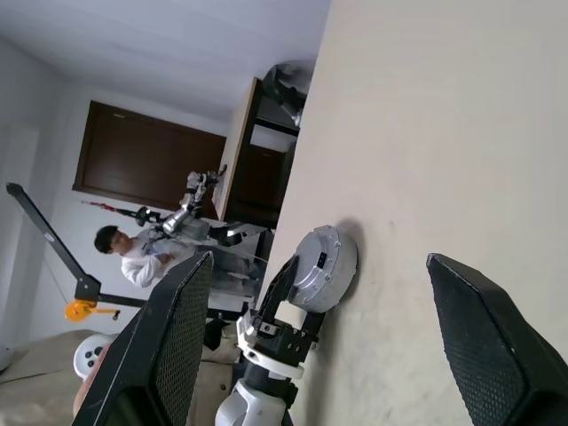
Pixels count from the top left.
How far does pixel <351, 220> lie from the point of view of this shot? ~36.1 cm
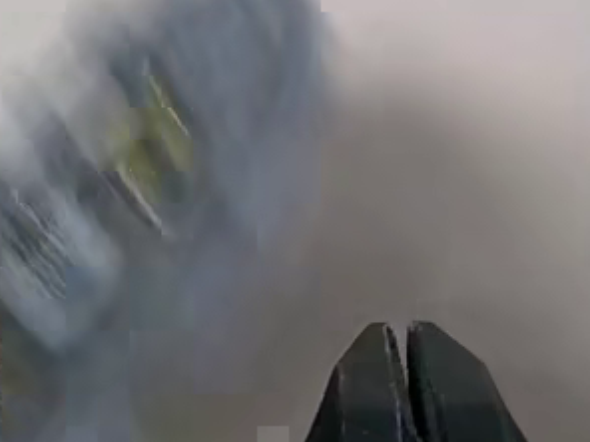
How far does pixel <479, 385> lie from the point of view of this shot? ~8.0 cm
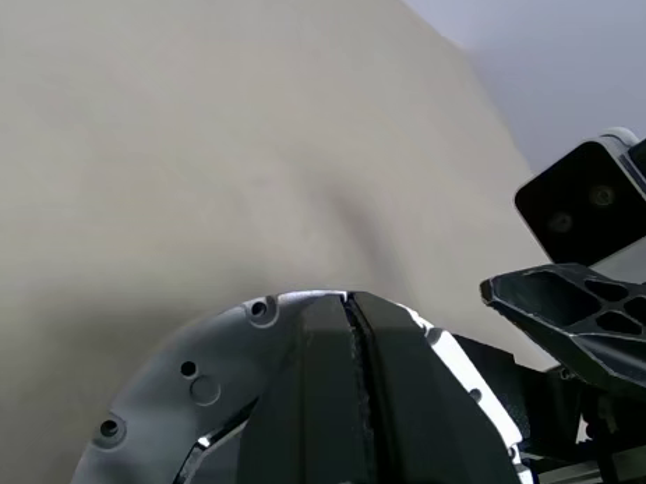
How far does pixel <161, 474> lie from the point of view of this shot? ~10.8 cm
